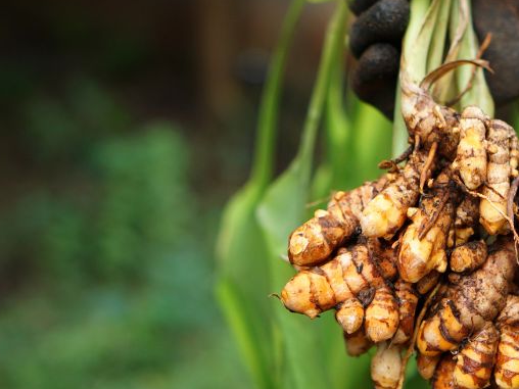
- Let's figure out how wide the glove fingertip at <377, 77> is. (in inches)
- 1.1 in
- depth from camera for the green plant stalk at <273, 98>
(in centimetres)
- 89.8 cm
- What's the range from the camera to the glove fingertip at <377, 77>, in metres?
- 0.727 m
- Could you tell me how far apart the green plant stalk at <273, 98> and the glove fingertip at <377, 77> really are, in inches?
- 7.4 in
